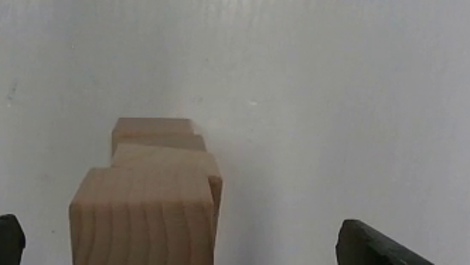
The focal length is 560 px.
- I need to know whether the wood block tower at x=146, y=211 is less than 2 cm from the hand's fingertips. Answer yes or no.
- No.
